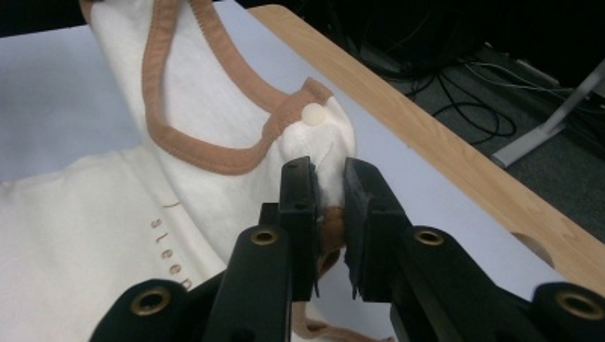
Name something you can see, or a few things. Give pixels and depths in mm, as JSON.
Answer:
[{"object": "snap button", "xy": [312, 115], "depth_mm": 117}]

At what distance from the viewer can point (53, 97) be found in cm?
34.4

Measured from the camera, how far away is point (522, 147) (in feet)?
4.456

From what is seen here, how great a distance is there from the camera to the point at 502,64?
1.866m

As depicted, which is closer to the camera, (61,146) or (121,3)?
(121,3)

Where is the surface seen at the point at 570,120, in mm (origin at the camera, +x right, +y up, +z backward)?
(1267, 240, -1570)

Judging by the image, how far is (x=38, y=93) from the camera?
13.61 inches

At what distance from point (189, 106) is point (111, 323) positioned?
0.130 m

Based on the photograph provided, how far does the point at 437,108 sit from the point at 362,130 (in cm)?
130.5

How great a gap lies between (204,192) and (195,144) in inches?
0.96

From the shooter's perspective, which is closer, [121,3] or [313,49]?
[121,3]

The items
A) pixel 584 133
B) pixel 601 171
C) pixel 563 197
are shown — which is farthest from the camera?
pixel 584 133

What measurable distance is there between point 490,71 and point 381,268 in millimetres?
2063

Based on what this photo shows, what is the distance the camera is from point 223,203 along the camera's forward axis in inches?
6.38

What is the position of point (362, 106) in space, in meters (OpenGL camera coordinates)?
(0.080, 0.086, -0.442)

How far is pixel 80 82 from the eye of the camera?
0.365m

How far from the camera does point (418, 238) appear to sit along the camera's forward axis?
71 millimetres

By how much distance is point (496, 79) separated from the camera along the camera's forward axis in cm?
175.6
